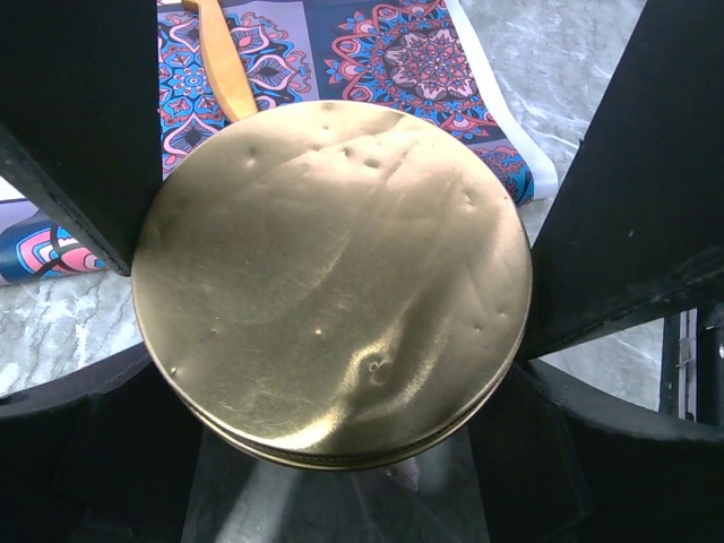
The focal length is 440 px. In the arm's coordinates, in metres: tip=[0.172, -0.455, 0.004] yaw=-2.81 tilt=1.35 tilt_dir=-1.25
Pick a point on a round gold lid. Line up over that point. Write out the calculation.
Round gold lid: at (328, 272)
Spot straight below the gripper: (342, 327)
Gap right in the image: about -0.002 m
Gap up in the image: about -0.013 m (measured in the arm's xy plane; from this camera angle, the point appears above the landing spot)
Image right, in the arm's axes = (cos(yaw), sin(yaw)) = (cos(-2.81), sin(-2.81)) = (-0.946, -0.326)
Image up, in the arm's axes = (-sin(yaw), cos(yaw)) = (0.326, -0.946)
Move = gap right * image right + gap up * image up = -0.002 * (-0.946, -0.326) + (-0.013) * (0.326, -0.946) = (-0.002, 0.013) m
New position = tip + move = (0.172, -0.455) + (-0.002, 0.013) = (0.170, -0.442) m
Length of the move = sqrt((-0.002)^2 + 0.013^2) = 0.013 m
Lined up before moving (within 0.02 m)? 0.013 < 0.02, so yes
